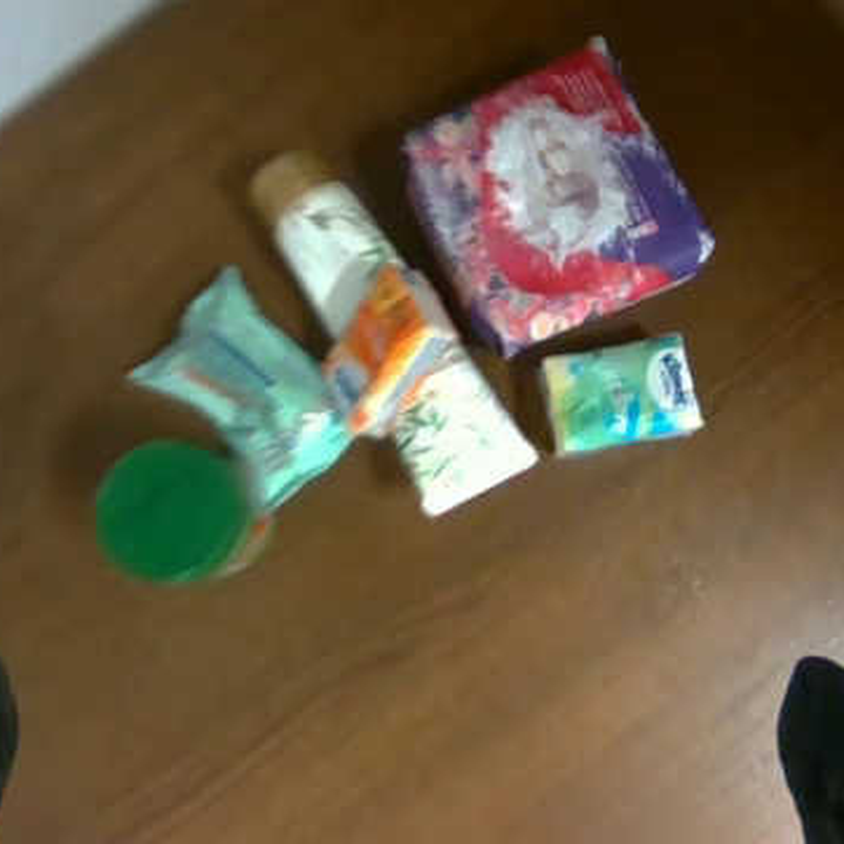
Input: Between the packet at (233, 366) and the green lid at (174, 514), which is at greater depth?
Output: The packet
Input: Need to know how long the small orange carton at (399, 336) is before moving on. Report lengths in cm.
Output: 7.8 cm
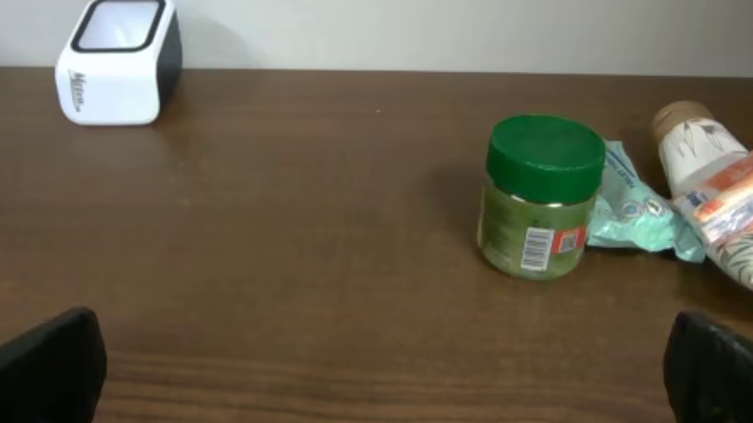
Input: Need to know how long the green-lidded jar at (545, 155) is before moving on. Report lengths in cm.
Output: 10.0 cm
